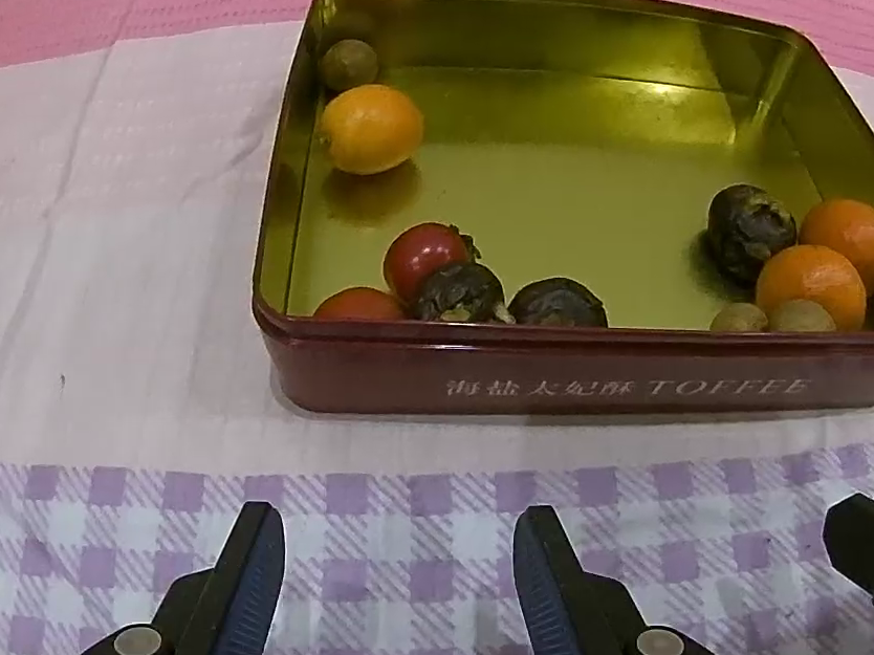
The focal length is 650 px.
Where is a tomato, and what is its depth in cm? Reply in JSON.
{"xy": [430, 245], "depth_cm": 20.5}
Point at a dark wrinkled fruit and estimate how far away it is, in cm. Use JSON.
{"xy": [558, 298], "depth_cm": 19.3}
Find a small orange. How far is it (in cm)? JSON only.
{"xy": [808, 269], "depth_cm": 18.5}
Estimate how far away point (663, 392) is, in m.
0.188
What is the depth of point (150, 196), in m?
0.254
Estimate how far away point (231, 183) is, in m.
0.255
